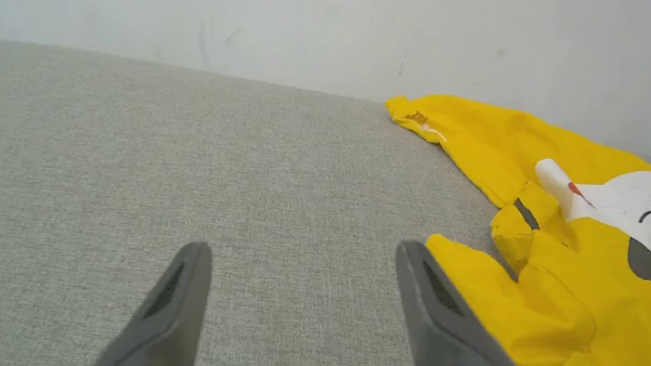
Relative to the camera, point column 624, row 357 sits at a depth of 8 inches.
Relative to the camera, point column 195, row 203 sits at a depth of 10 inches.
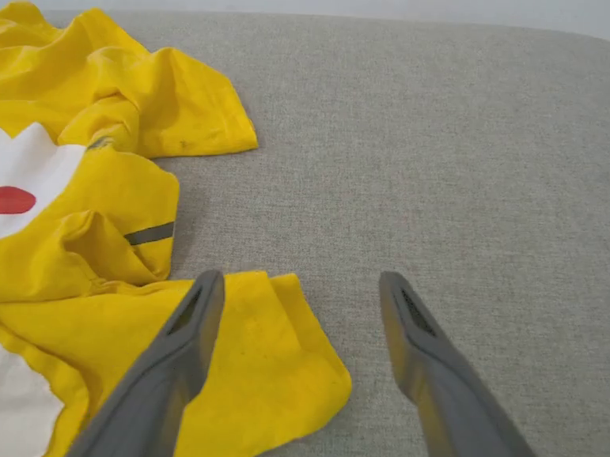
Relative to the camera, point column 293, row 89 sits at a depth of 11 inches.
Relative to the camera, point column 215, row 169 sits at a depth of 9 inches.
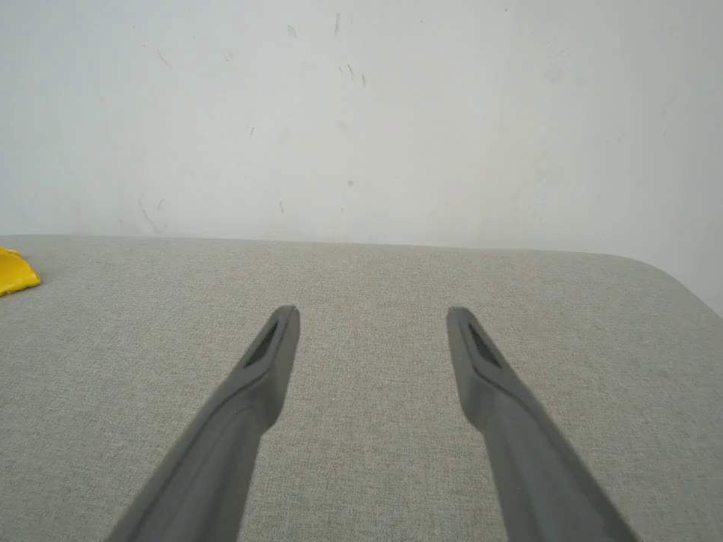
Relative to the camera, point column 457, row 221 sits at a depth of 24 inches.
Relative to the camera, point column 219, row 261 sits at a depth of 18 inches.
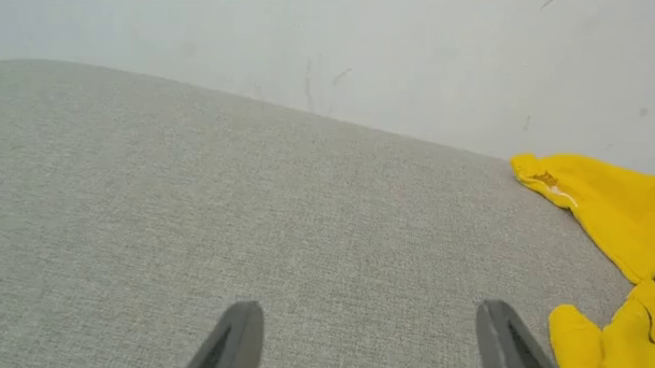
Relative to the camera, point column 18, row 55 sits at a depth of 27 inches.
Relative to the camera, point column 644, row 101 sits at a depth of 23 inches.
